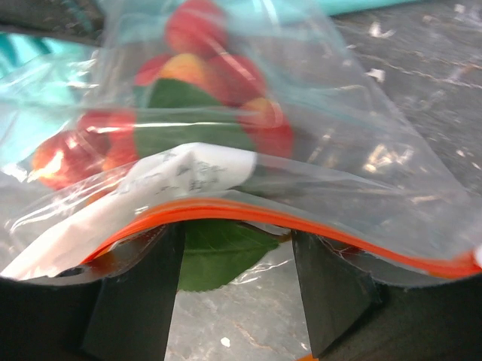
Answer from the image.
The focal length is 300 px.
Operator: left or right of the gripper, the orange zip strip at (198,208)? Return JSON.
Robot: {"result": "left"}
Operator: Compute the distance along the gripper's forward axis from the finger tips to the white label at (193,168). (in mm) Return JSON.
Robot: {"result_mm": 12}
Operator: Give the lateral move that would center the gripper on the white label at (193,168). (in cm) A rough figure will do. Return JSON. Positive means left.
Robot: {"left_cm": 2}
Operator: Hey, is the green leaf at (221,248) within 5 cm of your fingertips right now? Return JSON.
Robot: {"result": true}
